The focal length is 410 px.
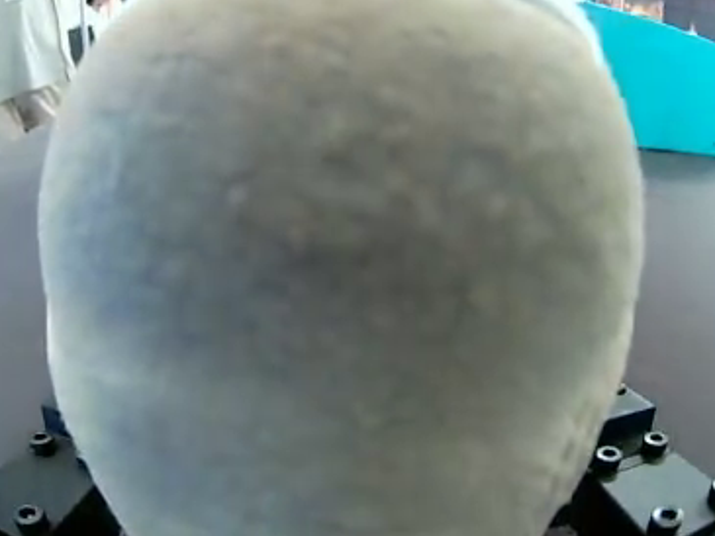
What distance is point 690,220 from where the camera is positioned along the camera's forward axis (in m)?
0.23

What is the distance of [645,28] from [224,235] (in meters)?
0.43

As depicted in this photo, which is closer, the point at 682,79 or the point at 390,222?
the point at 390,222

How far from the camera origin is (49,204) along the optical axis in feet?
0.14

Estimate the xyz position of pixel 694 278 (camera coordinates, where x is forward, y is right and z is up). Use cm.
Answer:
(18.0, 19.4, -1.3)

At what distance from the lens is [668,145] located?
1.147 feet

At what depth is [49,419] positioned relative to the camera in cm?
7.0

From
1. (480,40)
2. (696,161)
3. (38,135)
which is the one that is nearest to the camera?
(480,40)

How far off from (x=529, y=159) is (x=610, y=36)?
15.02 inches

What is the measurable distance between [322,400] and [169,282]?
1.9 centimetres

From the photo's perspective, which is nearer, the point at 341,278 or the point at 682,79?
the point at 341,278

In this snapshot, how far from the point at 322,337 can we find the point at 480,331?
1.5 centimetres

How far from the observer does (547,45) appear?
3.7 cm

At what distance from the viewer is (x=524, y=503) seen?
4.5 cm

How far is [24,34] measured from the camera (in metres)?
0.67

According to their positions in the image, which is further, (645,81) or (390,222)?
(645,81)

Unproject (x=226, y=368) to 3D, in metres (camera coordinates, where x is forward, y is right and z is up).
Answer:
(0.039, -0.013, -0.010)

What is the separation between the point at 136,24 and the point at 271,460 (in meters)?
0.05

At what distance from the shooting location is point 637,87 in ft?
1.02

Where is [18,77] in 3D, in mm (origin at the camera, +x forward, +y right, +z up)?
(716, -892, 465)

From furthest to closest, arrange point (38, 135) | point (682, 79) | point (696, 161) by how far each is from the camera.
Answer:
1. point (38, 135)
2. point (696, 161)
3. point (682, 79)

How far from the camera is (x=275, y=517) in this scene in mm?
40
